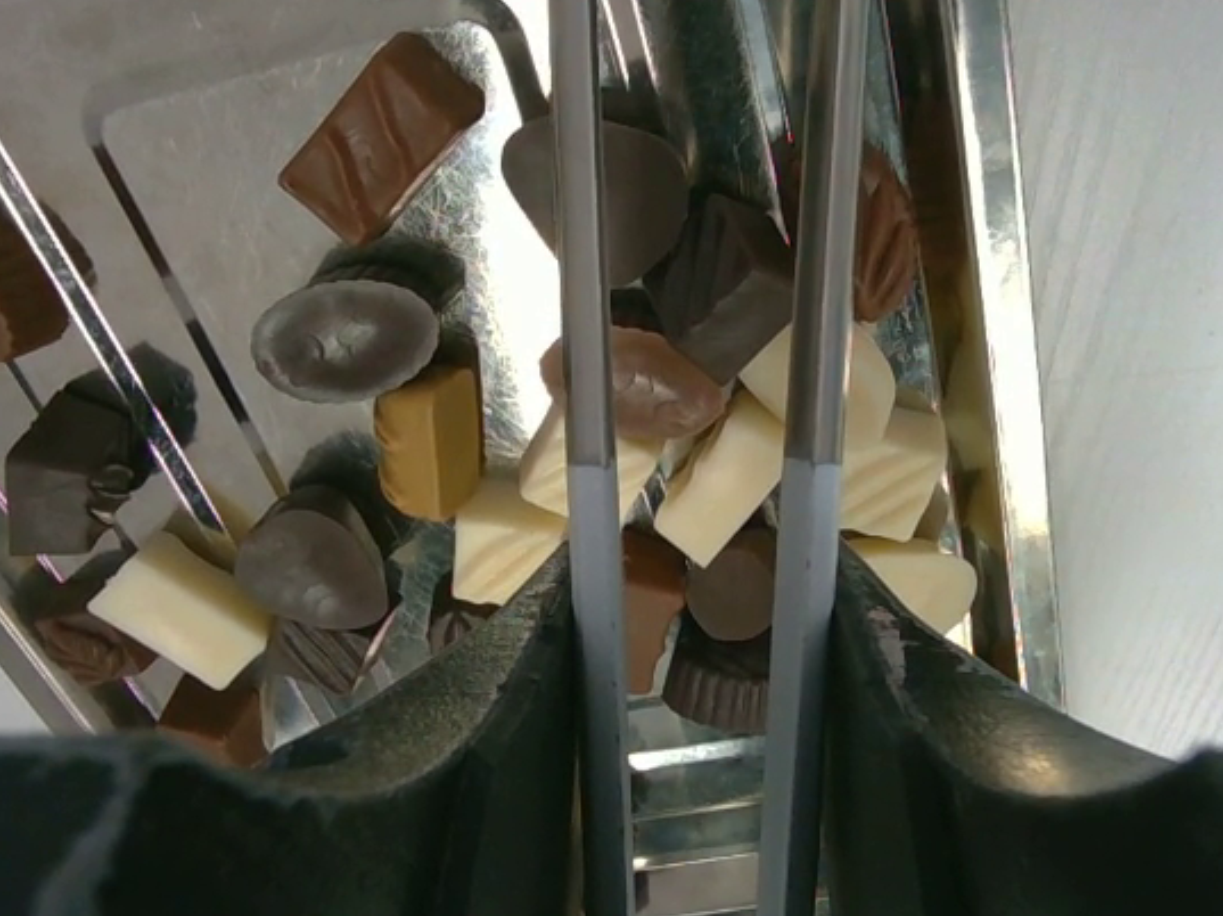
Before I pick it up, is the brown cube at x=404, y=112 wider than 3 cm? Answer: no
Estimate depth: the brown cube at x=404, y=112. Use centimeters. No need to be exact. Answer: about 17 cm
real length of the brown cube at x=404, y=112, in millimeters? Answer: about 36 mm
